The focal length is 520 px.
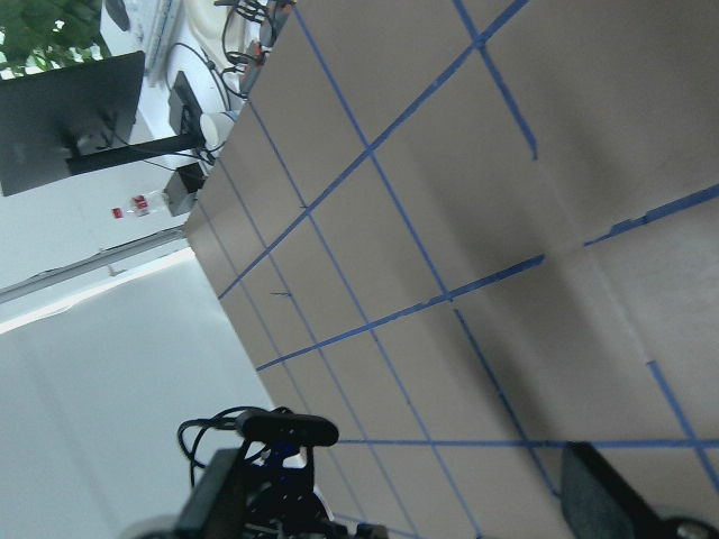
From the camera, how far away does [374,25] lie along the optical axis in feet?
2.162

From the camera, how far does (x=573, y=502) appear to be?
138 mm

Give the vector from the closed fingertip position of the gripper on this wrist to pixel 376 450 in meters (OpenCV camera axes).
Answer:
(0.020, 0.331, 0.959)

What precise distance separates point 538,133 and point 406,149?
202 millimetres

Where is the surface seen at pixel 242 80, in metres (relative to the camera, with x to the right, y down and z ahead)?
(-0.261, -0.412, 1.137)

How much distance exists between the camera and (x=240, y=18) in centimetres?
112.8

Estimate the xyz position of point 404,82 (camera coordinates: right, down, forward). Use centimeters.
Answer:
(5.4, -23.5, 65.5)

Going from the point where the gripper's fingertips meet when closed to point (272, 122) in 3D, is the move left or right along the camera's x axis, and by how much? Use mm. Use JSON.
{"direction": "left", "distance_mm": 172}

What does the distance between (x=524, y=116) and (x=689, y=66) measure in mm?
160

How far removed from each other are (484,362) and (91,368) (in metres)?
2.123

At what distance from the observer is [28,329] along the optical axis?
227.0 centimetres

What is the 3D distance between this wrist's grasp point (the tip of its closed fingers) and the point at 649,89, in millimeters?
424

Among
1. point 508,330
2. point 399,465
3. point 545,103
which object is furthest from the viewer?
point 399,465

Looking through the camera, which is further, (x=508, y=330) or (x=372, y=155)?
(x=372, y=155)

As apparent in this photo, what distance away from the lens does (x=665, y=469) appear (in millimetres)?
575

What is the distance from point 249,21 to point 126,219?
72.7cm

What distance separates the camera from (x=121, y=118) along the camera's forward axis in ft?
4.109

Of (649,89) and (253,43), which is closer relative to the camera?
(649,89)

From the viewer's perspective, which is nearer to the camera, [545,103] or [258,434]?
[258,434]

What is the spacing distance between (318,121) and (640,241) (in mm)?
514

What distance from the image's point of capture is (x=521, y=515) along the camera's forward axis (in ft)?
2.665

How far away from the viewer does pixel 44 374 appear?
2.243 m

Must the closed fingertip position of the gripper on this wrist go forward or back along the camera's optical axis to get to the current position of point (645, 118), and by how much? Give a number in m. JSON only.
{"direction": "forward", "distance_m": 0.295}

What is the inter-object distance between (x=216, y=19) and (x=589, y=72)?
3.266ft

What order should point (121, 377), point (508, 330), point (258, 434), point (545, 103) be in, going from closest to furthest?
point (258, 434) < point (545, 103) < point (508, 330) < point (121, 377)

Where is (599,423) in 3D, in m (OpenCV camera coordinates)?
(0.284, 0.184, 0.623)

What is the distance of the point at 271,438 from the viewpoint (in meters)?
0.430
